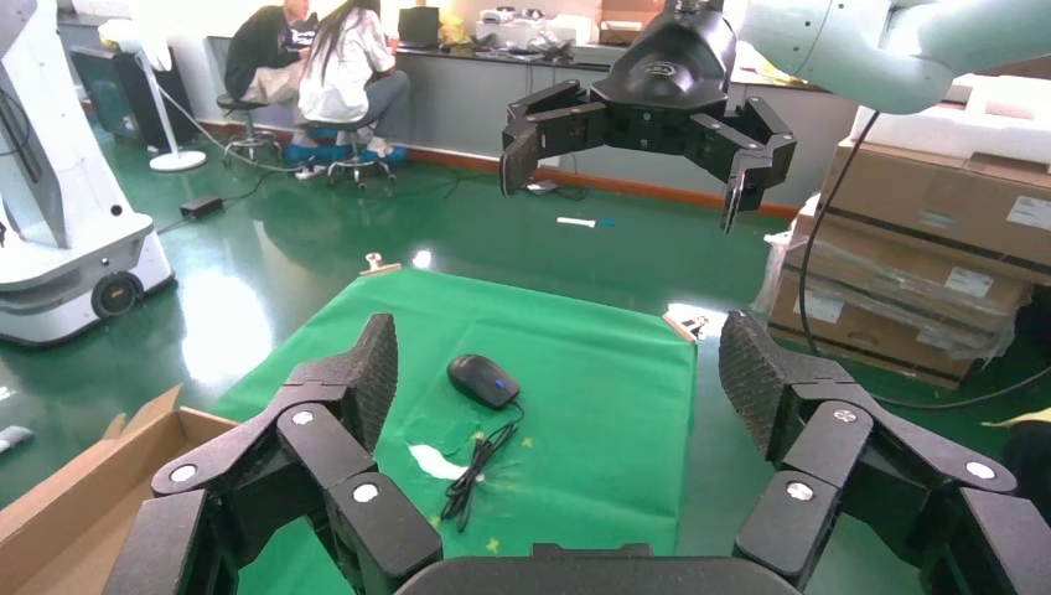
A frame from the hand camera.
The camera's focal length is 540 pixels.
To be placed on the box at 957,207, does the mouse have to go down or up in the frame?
up
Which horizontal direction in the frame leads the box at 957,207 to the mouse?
left
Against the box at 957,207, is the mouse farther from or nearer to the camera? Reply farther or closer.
closer
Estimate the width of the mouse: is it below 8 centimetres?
yep
